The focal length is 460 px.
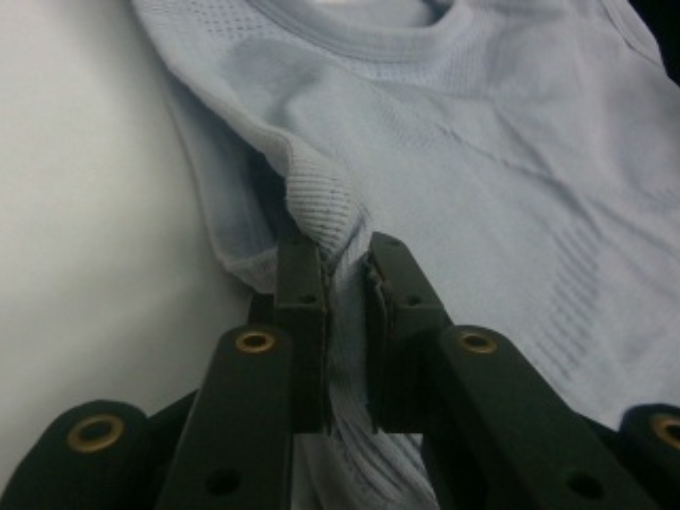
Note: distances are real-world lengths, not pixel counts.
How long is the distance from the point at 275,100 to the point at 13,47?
93 mm

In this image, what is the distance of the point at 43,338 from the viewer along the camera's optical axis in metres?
0.109

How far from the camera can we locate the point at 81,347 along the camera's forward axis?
11.2 cm

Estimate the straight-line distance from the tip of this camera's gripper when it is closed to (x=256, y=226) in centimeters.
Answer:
3.8

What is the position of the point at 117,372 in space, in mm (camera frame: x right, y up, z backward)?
(-57, -30, -113)

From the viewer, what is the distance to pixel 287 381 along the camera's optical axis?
0.209ft

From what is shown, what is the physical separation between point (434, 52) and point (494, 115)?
43mm

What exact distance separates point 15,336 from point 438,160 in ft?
0.545

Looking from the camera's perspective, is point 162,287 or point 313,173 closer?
point 313,173

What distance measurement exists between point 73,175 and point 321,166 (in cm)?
8.2

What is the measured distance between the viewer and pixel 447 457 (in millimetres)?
70

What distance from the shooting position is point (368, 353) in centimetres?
9.1

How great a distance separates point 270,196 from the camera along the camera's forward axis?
14.5cm

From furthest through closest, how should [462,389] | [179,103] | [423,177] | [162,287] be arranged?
[423,177] → [179,103] → [162,287] → [462,389]

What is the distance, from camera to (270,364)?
2.62 inches

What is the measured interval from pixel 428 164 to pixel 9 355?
0.529ft

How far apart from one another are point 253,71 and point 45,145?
0.075 m

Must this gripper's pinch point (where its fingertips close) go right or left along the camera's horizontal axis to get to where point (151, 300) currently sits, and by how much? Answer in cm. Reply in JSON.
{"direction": "left", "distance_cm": 5.2}

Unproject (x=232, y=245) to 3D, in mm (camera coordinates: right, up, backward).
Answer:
(-32, 3, -135)

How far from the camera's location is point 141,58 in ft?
0.565

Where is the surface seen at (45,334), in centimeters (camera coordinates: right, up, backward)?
(-7.4, -2.0, -10.9)

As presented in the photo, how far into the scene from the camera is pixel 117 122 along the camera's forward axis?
0.152 m

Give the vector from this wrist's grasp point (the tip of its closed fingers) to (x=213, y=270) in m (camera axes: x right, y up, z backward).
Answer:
(-0.036, 0.003, -0.020)

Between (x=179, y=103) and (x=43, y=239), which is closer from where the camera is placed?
(x=43, y=239)

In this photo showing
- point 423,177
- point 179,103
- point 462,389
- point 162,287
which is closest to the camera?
point 462,389

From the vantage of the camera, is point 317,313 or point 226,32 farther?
point 226,32

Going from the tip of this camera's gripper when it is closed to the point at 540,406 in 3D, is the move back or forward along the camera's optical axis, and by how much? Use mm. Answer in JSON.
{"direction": "back", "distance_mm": 53}
